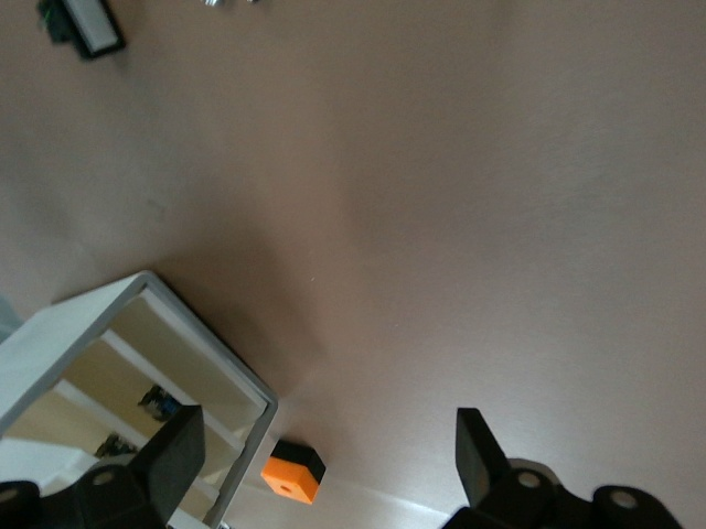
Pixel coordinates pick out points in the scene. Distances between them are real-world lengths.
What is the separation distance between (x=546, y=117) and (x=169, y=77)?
0.917 feet

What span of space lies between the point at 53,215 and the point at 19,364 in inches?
7.21

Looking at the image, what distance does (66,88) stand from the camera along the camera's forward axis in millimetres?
381

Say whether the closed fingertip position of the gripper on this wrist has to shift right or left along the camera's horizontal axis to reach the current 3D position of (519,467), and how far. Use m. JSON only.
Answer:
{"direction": "right", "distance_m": 0.056}

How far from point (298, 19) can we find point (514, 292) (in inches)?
10.12

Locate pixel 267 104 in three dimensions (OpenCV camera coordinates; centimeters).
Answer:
(-6.6, -12.3, 31.7)

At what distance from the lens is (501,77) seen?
0.817ft

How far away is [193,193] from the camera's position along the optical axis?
412 millimetres

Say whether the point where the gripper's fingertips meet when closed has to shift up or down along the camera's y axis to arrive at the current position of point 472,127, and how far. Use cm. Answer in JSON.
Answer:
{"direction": "up", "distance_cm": 15.4}

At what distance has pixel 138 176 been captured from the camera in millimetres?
426

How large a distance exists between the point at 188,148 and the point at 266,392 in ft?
1.263

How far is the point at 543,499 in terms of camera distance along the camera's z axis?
9.7 cm

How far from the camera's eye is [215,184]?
0.393 m

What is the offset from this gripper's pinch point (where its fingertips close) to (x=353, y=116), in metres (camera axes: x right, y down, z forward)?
(0.008, -0.170, 0.135)

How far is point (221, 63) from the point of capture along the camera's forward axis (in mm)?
309

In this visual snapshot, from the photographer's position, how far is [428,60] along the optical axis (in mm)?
257

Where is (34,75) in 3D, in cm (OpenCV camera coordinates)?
(-29.2, -17.6, 38.5)

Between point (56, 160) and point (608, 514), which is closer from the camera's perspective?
point (608, 514)

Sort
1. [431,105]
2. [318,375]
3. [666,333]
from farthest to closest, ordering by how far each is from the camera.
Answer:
[318,375]
[666,333]
[431,105]

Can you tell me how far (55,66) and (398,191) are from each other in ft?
1.046

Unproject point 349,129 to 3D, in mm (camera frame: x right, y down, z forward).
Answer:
(-5, -101, 307)

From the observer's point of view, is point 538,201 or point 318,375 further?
point 318,375

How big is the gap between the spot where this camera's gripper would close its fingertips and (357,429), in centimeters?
48.5

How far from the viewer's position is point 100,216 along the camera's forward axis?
49.6 cm

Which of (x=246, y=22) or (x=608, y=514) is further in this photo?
(x=246, y=22)

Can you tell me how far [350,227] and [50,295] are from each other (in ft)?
2.002

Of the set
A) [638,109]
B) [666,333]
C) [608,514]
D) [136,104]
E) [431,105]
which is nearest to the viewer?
[608,514]
